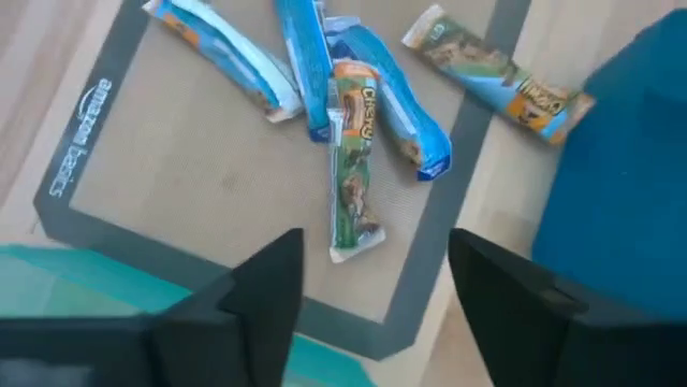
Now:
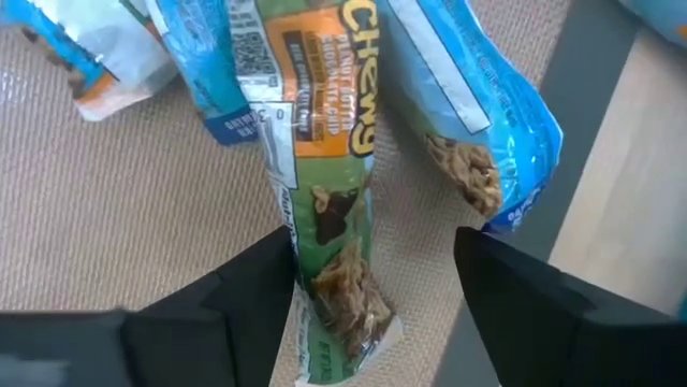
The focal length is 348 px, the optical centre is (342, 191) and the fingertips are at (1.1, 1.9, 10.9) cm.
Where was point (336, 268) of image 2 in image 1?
[351, 181]
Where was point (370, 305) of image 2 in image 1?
[366, 213]
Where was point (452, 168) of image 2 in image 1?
[405, 150]
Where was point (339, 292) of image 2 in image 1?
[352, 195]
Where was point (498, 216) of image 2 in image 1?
[422, 169]
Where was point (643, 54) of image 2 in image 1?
[496, 126]
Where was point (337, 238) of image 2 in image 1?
[352, 168]
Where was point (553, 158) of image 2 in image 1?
[446, 151]
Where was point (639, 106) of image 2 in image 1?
[496, 153]
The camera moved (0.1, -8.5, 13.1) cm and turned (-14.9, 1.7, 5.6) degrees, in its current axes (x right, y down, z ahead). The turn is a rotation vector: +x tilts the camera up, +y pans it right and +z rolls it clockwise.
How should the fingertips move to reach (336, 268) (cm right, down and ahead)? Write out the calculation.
In image 1: (351, 181)
Lens distortion: small
Corrected for the turn = (351, 181) rotated by (14.9, -1.7, -5.6) degrees = (335, 87)
Disparity in y = 87 − 268 = -181 px
Pixels from centre = 87 − 191 = -104 px
Depth = (focal length × move down − pixels from centre × move ahead) / disparity = (348 × (-8.5) − (-104) × 13.1) / (-181) = (-2958 − (-1362.4)) / (-181) = -1595.6 / (-181) = 8.8 cm
Right of the camera = (x − centre x) × depth / focal length = (336 − 342) × 8.8 / 348 = -0.2 cm
Down from the camera = (y − centre y) × depth / focal length = (268 − 191) × 8.8 / 348 = 1.9 cm
Offset = (right, down, depth) − fingertips = (-0.2, 1.9, 8.8) − (1.1, 1.9, 10.9) = (-1.3, 0.0, -2.1) cm
If I closed now, would that point be between the fingertips? yes
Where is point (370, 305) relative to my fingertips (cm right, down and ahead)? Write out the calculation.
In image 1: (366, 213)
Lens distortion: small
Corrected for the turn = (366, 213) rotated by (14.9, -1.7, -5.6) degrees = (354, 120)
Disparity in y = 120 − 305 = -185 px
Pixels from centre = 120 − 191 = -71 px
Depth = (focal length × move down − pixels from centre × move ahead) / disparity = (348 × (-8.5) − (-71) × 13.1) / (-185) = (-2958 − (-930.1)) / (-185) = -2027.9 / (-185) = 11.0 cm
Right of the camera = (x − centre x) × depth / focal length = (370 − 342) × 11.0 / 348 = 0.9 cm
Down from the camera = (y − centre y) × depth / focal length = (305 − 191) × 11.0 / 348 = 3.6 cm
Offset = (right, down, depth) − fingertips = (0.9, 3.6, 11.0) − (1.1, 1.9, 10.9) = (-0.2, 1.7, 0.1) cm
If I closed now, would that point be between the fingertips? maybe
